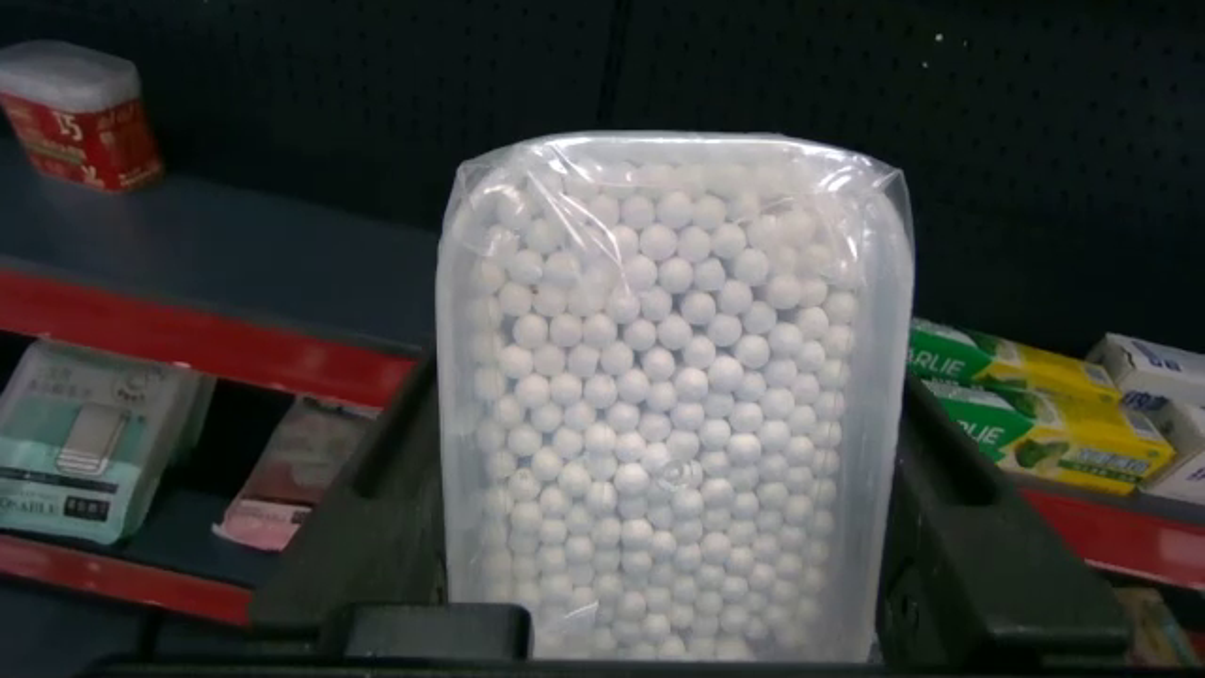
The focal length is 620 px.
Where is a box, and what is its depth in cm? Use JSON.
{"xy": [1085, 443], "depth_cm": 38.5}
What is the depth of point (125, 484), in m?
0.684
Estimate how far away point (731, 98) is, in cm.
57.6
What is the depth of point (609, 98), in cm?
59.0
